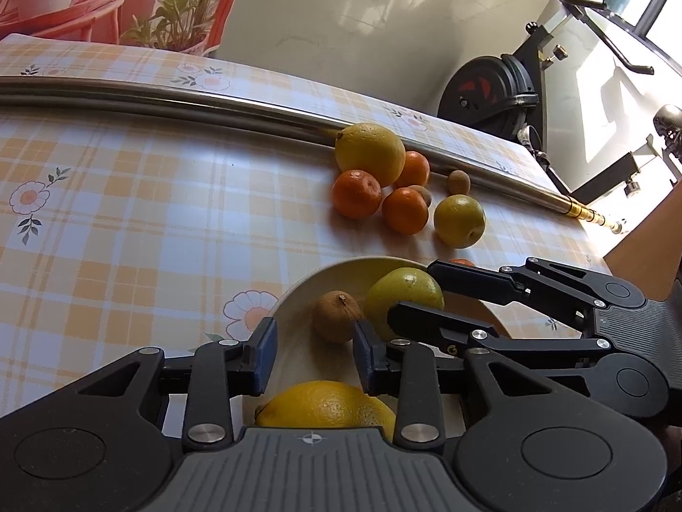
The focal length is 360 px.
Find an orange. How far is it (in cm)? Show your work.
Position in the image: (356, 194)
Opposite edges: (331, 194), (381, 194)
Apparent size = 381 − 331 = 50 px
True size ≈ 3.8 cm
Depth = focal length × true size / apparent size = 360 × 3.8 / 50 = 27.4 cm
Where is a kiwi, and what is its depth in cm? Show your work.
Position in the image: (334, 314)
Opposite edges: (323, 338), (349, 294)
Apparent size = √((349 − 323)² + (338 − 294)²) = 51 px
True size ≈ 2.8 cm
Depth = focal length × true size / apparent size = 360 × 2.8 / 51 = 19.8 cm
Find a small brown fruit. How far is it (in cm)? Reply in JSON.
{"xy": [458, 178], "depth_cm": 35.3}
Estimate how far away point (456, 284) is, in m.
0.21
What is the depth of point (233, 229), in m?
0.23
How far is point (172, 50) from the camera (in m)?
0.84
